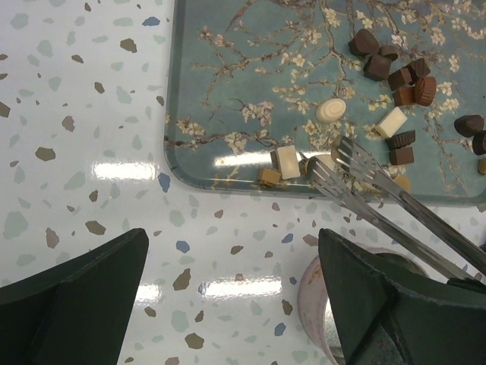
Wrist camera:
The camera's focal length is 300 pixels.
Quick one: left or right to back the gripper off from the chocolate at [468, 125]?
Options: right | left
left

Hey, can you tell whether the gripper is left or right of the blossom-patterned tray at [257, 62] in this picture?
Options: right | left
left

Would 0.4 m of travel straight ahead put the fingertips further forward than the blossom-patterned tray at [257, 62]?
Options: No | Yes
Yes

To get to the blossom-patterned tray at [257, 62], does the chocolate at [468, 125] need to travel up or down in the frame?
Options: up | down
up

